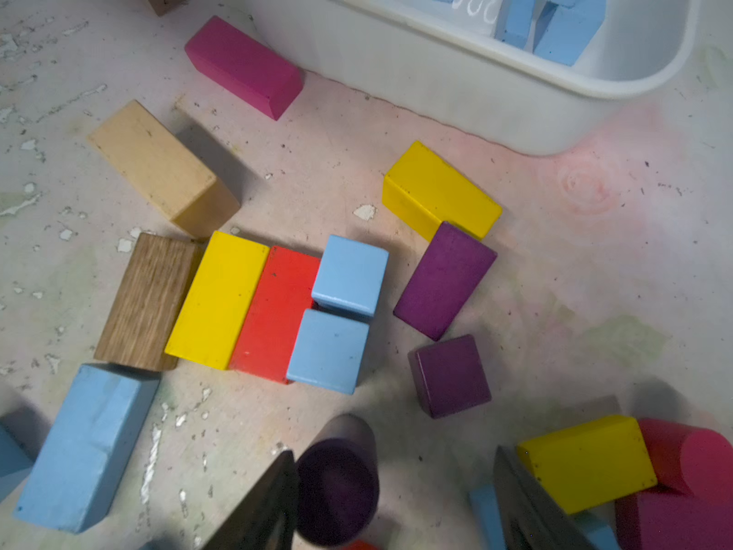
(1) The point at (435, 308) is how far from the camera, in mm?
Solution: ~155 millimetres
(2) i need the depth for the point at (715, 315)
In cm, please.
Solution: ~17.2 centimetres
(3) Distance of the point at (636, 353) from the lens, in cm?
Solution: ~16.6 centimetres
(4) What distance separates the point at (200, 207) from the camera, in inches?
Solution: ~6.2 inches
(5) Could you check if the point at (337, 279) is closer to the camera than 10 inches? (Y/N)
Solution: Y
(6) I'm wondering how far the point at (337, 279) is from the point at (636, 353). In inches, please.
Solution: ~6.9 inches
